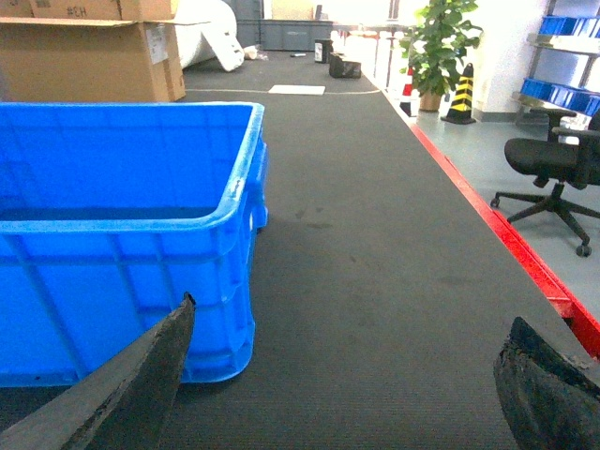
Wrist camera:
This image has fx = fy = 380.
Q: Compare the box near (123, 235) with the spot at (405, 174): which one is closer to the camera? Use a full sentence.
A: In the depth comparison of the box near (123, 235) and the spot at (405, 174), the closer one is the box near (123, 235).
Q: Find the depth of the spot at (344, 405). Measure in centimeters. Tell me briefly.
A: The spot at (344, 405) sits 32.1 centimeters from the camera.
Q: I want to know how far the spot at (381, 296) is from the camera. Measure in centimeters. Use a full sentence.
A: From the viewpoint of this photo, the spot at (381, 296) is 43.7 centimeters away.
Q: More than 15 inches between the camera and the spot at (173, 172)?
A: Yes.
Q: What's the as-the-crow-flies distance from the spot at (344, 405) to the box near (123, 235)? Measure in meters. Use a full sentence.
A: In the real scene, the spot at (344, 405) and the box near (123, 235) are separated by 0.224 meters, point to point.
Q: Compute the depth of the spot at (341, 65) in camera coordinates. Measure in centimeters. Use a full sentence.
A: The range from the camera to the spot at (341, 65) is 172.7 centimeters.
